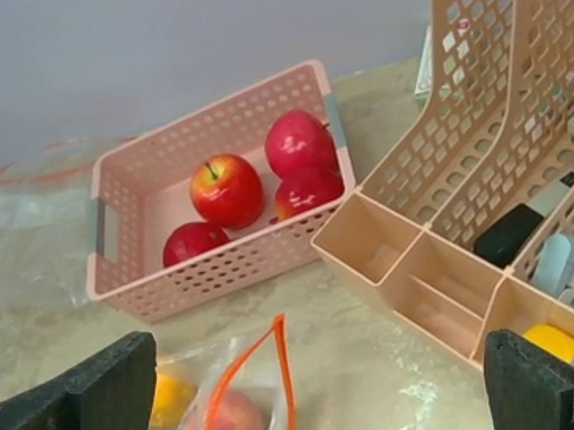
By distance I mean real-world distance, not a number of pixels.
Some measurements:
dist pixel column 290, row 45 to pixel column 472, row 130: 25.9 centimetres
measured depth of pixel column 51, row 100: 88.3 centimetres
depth at the pink-red fruit at column 228, row 427: 50.7 centimetres
3D dist the pink-red fruit at column 228, row 427 to pixel column 361, row 11: 48.2 centimetres
pixel column 544, row 403 range from camera: 10.4 centimetres
larger camera distance pixel column 290, row 45 or pixel column 472, row 130: pixel column 290, row 45
